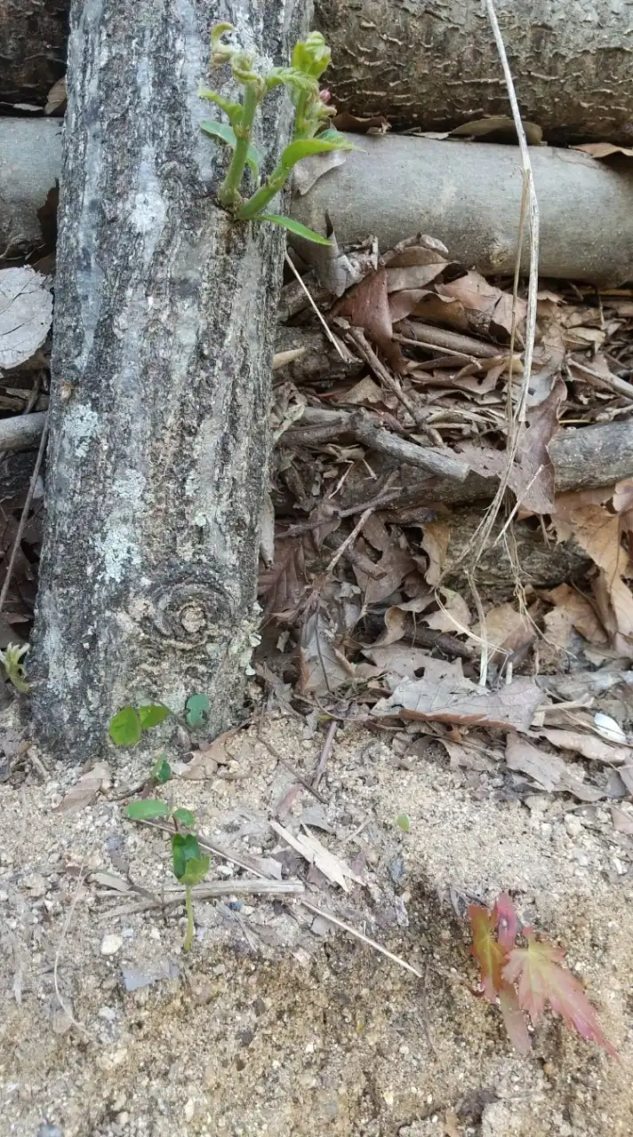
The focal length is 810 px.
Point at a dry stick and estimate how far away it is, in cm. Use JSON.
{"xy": [303, 901], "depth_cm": 38.8}
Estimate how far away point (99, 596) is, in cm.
41.6
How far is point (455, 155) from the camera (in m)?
0.535
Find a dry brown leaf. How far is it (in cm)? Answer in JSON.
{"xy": [462, 703], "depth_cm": 48.8}
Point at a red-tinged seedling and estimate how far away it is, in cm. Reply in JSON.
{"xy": [527, 975], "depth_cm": 36.3}
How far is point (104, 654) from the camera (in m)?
0.422
